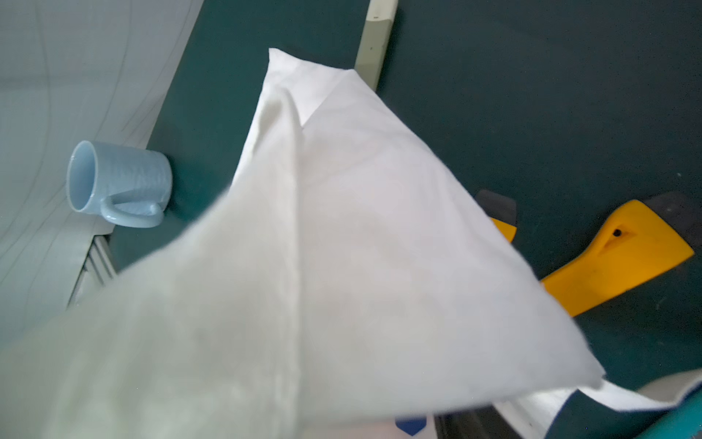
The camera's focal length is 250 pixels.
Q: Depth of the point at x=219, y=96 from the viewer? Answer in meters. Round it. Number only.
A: 0.35
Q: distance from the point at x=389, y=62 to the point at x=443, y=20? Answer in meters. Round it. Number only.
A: 0.06
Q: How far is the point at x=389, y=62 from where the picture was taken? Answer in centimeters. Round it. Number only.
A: 24
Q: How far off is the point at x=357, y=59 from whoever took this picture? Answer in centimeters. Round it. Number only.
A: 24
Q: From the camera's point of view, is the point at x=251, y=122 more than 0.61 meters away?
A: No.
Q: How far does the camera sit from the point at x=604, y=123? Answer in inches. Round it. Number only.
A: 7
